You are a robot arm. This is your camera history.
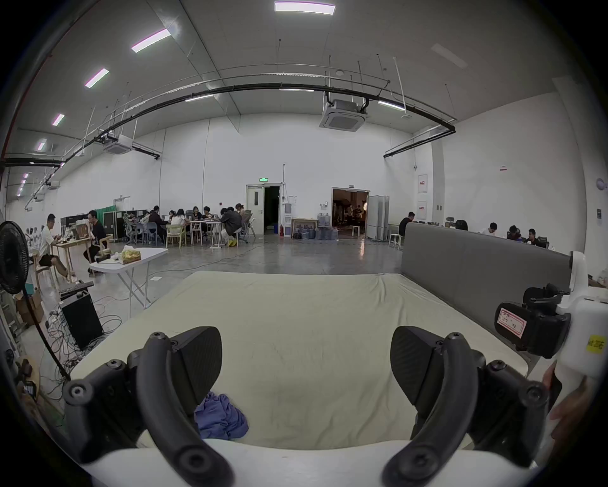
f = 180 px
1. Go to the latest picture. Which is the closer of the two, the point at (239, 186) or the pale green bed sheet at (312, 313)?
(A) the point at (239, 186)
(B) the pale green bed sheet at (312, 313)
B
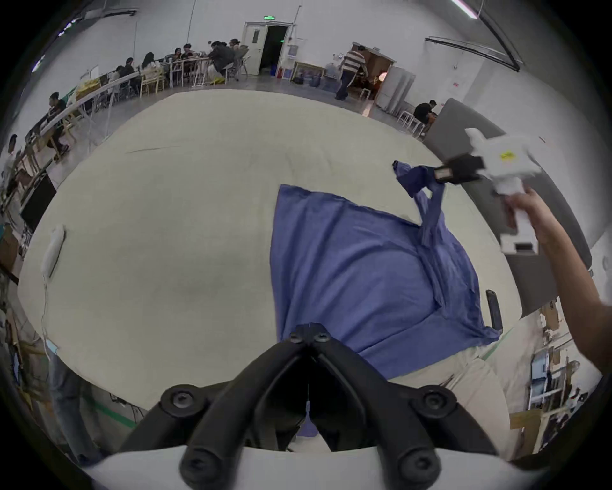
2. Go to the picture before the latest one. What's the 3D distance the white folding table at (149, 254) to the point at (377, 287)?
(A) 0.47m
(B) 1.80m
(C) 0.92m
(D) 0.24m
B
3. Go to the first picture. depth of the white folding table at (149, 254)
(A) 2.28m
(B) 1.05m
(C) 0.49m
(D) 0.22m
B
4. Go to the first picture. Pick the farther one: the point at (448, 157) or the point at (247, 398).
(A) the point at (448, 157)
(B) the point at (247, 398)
A
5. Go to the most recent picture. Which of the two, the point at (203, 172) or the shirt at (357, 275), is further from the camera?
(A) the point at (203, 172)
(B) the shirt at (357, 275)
A
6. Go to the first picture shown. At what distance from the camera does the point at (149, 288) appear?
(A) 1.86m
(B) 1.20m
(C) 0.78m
A
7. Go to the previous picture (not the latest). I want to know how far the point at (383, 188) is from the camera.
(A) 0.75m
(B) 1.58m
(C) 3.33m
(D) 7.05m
D
